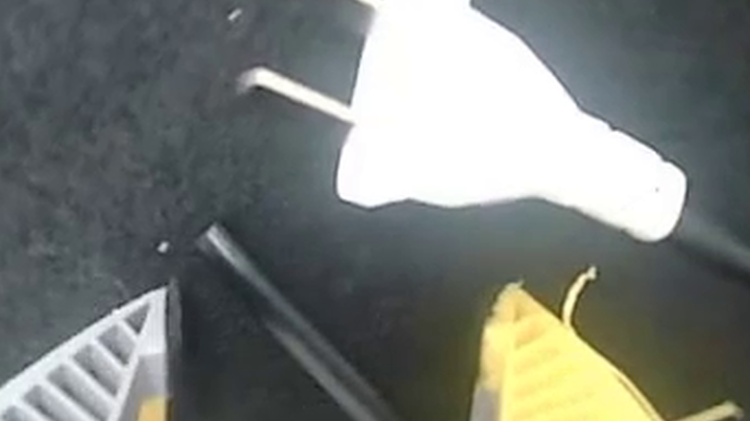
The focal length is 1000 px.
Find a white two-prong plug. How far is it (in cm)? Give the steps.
Location: (481, 121)
Opposite edges: (455, 207), (478, 11)
Span in pixels = √((478 − 455)² + (207 − 11)²) = 197 px
True span ≈ 2.2 cm
Distance from the camera = focal length × true span ÷ span in pixels = 1000 × 2.2 ÷ 197 = 11.2 cm
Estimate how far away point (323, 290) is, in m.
0.117
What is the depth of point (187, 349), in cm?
12.0
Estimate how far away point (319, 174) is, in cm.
11.3
